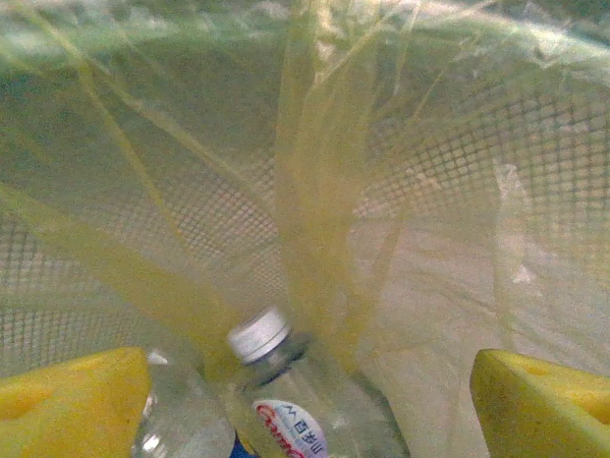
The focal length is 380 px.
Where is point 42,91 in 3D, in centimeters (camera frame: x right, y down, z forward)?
(-5.8, -3.0, 8.4)

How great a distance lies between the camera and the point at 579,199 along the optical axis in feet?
0.31

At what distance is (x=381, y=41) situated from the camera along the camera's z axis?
0.09 meters

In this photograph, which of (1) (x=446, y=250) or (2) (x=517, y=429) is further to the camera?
(1) (x=446, y=250)

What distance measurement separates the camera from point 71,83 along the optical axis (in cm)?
8.5

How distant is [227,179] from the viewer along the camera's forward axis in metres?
0.12

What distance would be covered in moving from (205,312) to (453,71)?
0.16 meters

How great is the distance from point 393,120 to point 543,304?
76 millimetres

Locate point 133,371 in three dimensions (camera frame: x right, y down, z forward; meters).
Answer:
(-0.039, 0.032, 0.086)

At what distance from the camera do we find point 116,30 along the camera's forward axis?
82 millimetres

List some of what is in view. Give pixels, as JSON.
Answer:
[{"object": "white-capped clear bottle", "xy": [289, 406]}]

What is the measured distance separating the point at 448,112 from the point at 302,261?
9.5 cm

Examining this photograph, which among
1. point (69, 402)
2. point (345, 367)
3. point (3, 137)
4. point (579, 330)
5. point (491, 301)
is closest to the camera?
point (69, 402)

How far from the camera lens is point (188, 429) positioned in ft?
0.56

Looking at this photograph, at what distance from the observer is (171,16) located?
83mm

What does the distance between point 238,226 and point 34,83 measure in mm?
79

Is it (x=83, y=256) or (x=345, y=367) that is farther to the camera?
(x=345, y=367)

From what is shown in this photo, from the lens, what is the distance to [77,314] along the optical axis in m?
0.14
